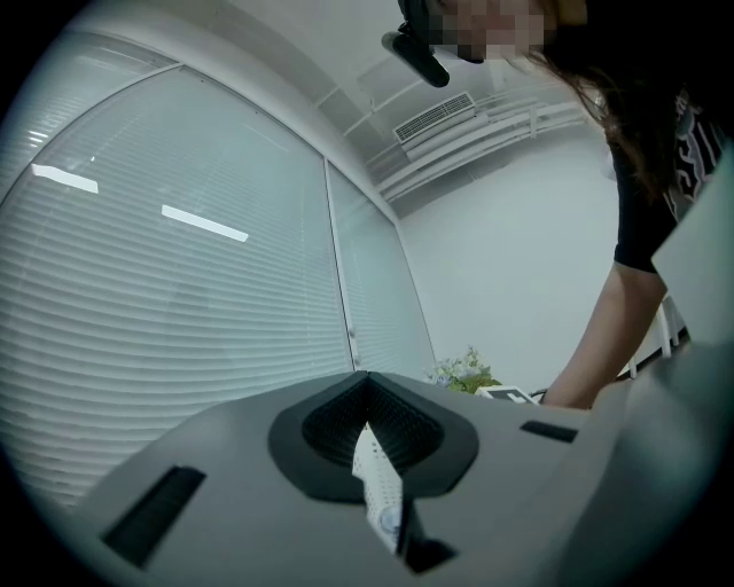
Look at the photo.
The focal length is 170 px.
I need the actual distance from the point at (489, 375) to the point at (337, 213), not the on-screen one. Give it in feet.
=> The segment joining the point at (489, 375) and the point at (337, 213) has a length of 3.2 feet.
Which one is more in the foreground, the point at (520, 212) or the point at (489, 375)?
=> Between the point at (520, 212) and the point at (489, 375), the one more in the foreground is the point at (489, 375).
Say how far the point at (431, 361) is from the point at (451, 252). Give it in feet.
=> The vector from the point at (431, 361) to the point at (451, 252) has a length of 3.7 feet.
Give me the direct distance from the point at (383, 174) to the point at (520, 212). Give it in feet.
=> From the point at (383, 174) to the point at (520, 212) it is 5.6 feet.
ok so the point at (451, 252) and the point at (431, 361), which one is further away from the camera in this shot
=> Out of the point at (451, 252) and the point at (431, 361), the one further from the camera is the point at (451, 252).
